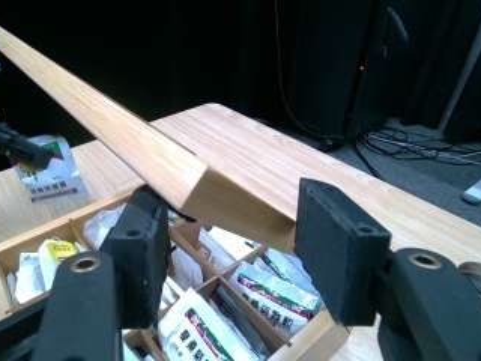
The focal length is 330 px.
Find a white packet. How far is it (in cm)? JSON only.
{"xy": [54, 184], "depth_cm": 38.0}
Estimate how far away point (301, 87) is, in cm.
168.3
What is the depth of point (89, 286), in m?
0.061
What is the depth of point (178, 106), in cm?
142.6
